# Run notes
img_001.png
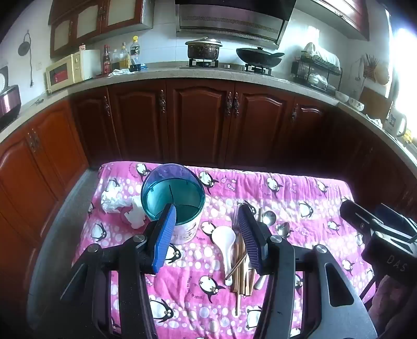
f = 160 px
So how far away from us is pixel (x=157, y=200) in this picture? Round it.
roughly 13 inches
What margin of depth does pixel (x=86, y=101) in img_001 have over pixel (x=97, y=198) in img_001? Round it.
roughly 16 inches
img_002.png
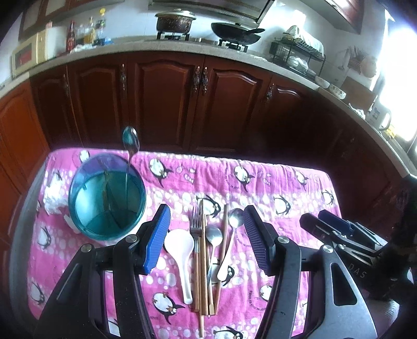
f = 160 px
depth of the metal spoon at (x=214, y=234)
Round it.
roughly 12 inches
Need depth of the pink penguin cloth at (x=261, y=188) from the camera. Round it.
roughly 15 inches
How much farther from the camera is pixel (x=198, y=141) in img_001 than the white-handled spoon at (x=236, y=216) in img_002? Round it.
29 inches
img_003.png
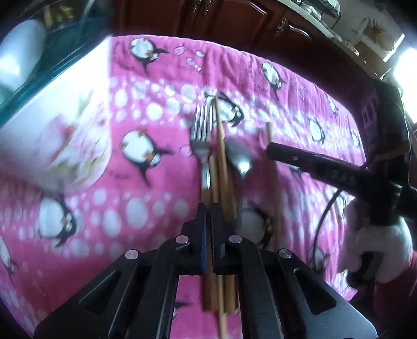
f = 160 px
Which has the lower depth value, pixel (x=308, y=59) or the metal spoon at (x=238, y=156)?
the metal spoon at (x=238, y=156)
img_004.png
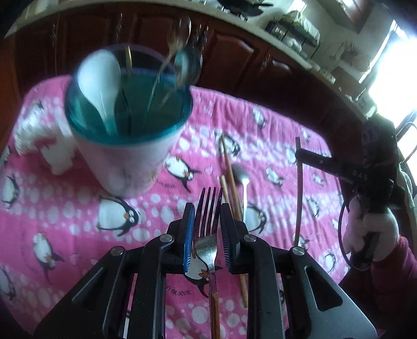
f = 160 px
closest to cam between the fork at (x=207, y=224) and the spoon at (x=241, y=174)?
the fork
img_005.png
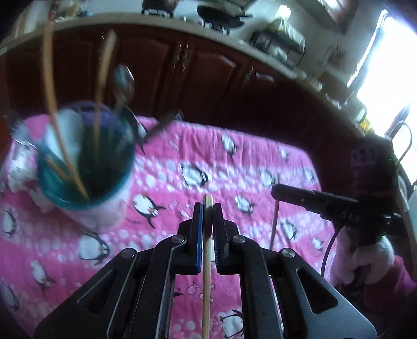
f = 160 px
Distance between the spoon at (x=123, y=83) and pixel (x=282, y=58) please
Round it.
roughly 59 inches
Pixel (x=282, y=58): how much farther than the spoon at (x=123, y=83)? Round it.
roughly 36 inches
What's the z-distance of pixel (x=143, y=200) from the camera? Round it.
roughly 10 inches
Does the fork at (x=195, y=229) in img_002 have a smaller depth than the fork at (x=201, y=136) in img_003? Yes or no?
no
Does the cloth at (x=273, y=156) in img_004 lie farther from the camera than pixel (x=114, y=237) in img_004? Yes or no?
yes
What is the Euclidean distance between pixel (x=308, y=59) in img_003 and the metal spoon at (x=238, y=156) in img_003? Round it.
roughly 43 inches
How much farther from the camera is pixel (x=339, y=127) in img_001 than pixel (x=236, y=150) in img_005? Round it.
18 inches
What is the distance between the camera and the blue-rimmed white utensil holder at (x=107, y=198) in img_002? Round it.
roughly 9 inches
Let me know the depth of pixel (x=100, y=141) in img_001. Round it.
roughly 41 inches
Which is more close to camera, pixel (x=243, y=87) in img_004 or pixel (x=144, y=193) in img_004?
pixel (x=144, y=193) in img_004
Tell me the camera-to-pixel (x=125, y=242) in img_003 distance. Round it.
roughly 4 inches
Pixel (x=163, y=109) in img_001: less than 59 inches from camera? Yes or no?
yes
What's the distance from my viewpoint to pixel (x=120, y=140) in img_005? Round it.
roughly 7 inches
